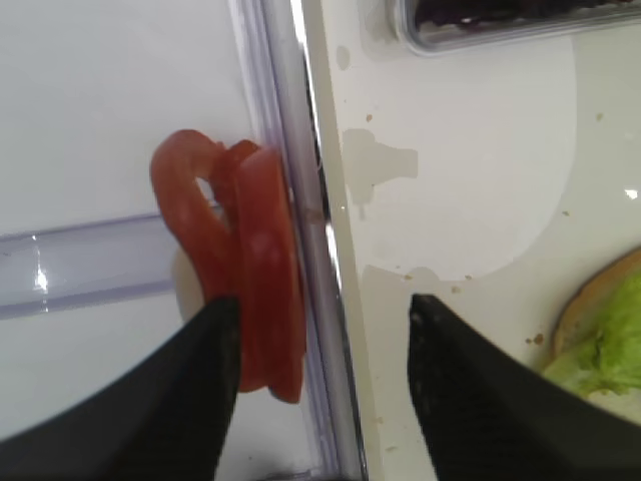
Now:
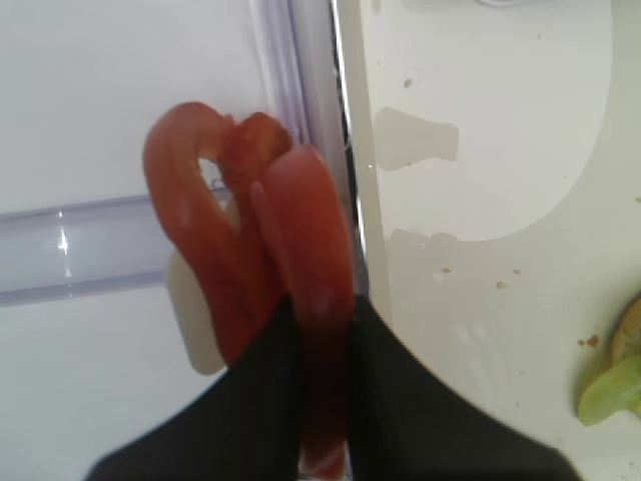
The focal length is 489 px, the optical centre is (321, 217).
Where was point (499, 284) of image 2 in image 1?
[454, 288]
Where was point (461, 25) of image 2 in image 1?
[409, 72]
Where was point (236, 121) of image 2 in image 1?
[226, 147]
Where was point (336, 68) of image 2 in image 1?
[309, 104]
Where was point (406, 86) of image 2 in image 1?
[368, 120]
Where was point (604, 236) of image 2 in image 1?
[539, 245]
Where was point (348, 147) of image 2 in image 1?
[320, 168]
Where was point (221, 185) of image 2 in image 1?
[215, 203]
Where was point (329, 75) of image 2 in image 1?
[303, 112]
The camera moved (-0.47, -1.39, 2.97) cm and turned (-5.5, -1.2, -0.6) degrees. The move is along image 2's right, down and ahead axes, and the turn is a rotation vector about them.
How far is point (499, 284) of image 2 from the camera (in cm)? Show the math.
In image 1: (454, 288)
Lens distortion: small
Corrected for the turn = (454, 288) rotated by (5.5, 1.2, 0.6) degrees = (463, 242)
Parallax in y = 242 − 284 = -42 px
Pixels from centre = 242 − 217 = 25 px
Depth = (focal length × move down − pixels from centre × move ahead) / parallax = (489 × (-1.39) − 25 × 2.97) / (-42) = (-679.71 − 74.25) / (-42) = -753.96 / (-42) = 18.0 cm
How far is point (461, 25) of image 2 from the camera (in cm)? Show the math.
In image 1: (409, 72)
Lens distortion: small
Corrected for the turn = (409, 72) rotated by (5.5, 1.2, 0.6) degrees = (425, 20)
Parallax in x = 425 − 461 = -36 px
Pixels from centre = 425 − 321 = 104 px
Depth = (focal length × move right − pixels from centre × move ahead) / parallax = (489 × (-0.47) − 104 × 2.97) / (-36) = (-229.83 − 308.88) / (-36) = -538.71 / (-36) = 15.0 cm
